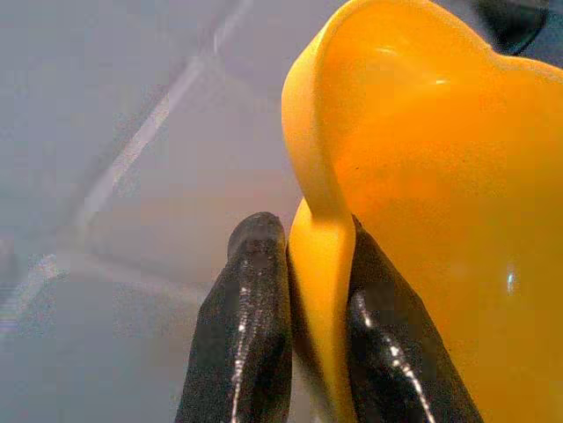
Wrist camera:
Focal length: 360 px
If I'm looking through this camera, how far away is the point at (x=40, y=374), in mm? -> 79 mm
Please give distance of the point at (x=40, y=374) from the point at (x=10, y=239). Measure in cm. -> 3 cm
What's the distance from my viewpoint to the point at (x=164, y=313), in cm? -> 9 cm
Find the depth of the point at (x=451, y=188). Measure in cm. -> 13 cm
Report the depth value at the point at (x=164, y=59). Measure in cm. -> 12 cm
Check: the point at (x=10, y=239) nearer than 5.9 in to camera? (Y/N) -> Y
